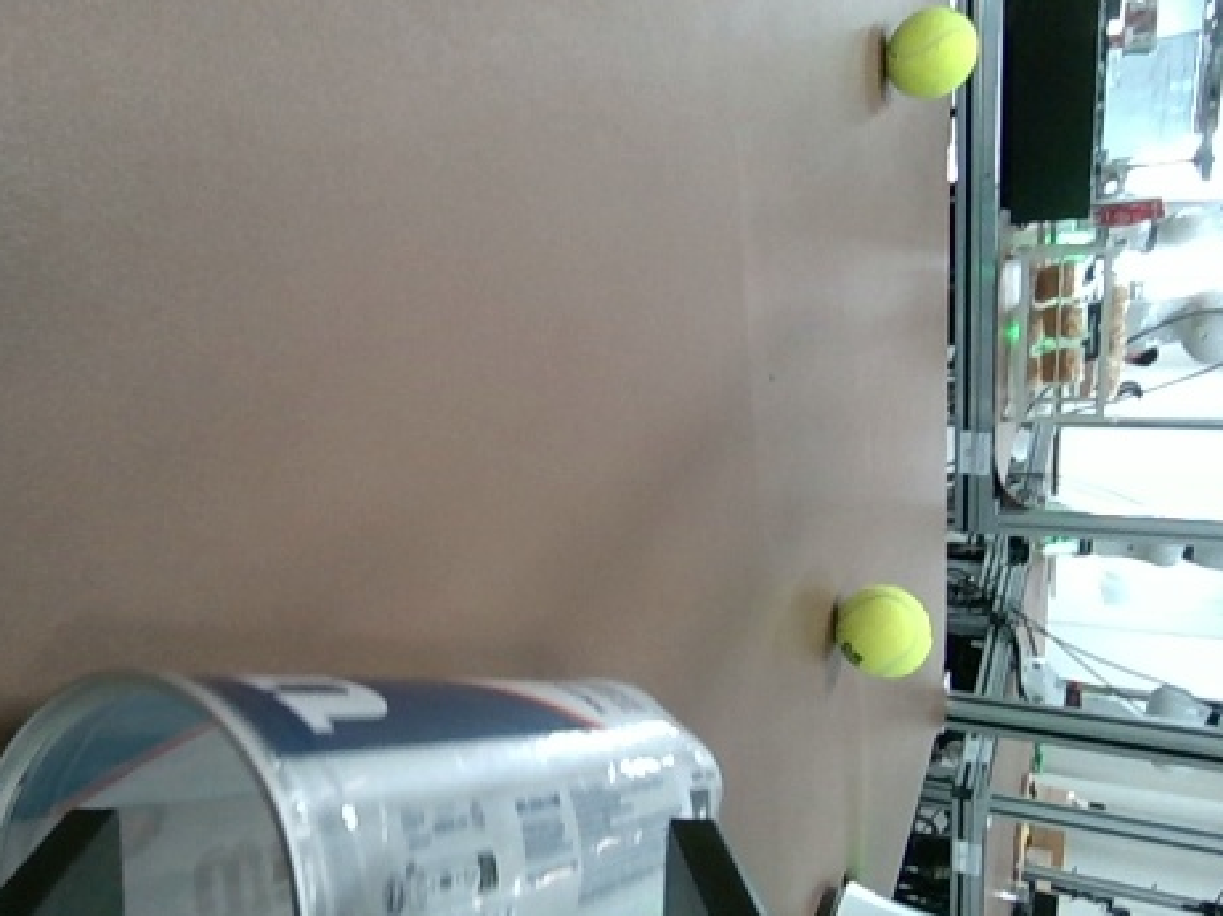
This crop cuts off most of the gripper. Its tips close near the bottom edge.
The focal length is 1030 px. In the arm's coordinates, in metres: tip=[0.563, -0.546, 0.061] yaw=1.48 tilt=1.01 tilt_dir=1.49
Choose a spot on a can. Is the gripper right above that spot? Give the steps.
Can: at (364, 861)
Where the gripper would land: (394, 883)
Offset right in the image ≈ -0.012 m
Offset up in the image ≈ 0.010 m
Image right, in the arm's axes = (cos(yaw), sin(yaw)) = (cos(1.48), sin(1.48)) = (0.091, 0.996)
Image up, in the arm's axes = (-sin(yaw), cos(yaw)) = (-0.996, 0.091)
Move = offset right · image right + offset up · image up = -0.012 · (0.091, 0.996) + 0.010 · (-0.996, 0.091) = (-0.011, -0.011) m
Goal = tip + move = (0.563, -0.546) + (-0.011, -0.011) = (0.552, -0.557) m
Distance to move = √((-0.011)² + (-0.011)²) = 0.016 m
Lined up (within 0.02 m)? 0.016 < 0.02, so yes
